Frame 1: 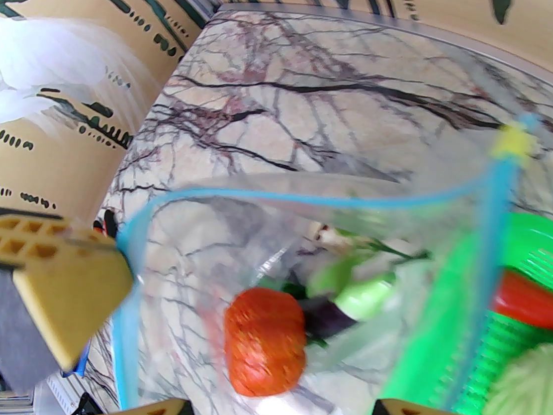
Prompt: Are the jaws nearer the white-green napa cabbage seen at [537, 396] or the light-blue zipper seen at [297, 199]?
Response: The white-green napa cabbage.

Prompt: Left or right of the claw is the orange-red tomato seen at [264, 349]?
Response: Left.

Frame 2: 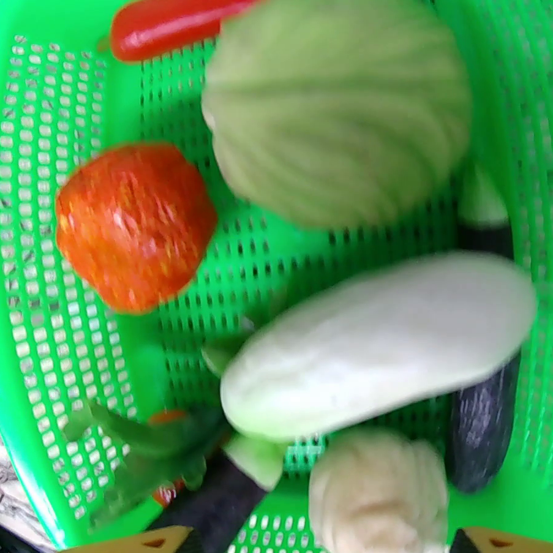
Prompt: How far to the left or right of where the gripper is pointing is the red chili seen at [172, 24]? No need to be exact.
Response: 3 inches to the left.

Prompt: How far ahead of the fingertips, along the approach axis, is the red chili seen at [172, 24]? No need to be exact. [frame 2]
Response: 5 inches.

